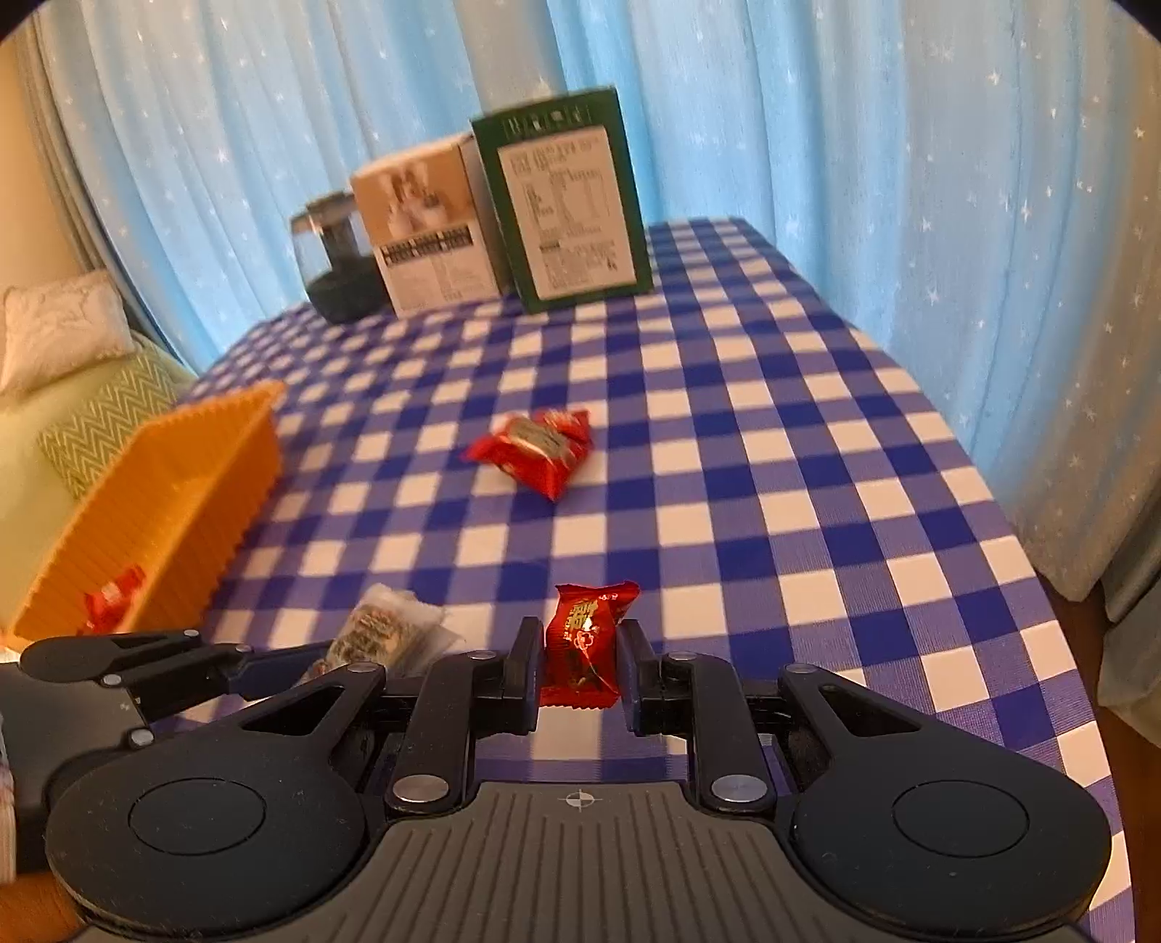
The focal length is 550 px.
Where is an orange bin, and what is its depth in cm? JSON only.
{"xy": [175, 505], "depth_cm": 41.1}
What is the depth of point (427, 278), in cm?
56.0
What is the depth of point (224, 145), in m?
0.74
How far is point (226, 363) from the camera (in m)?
0.66
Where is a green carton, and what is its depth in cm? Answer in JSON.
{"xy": [558, 168], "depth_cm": 40.5}
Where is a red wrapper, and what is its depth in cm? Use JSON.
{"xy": [582, 629], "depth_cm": 14.0}
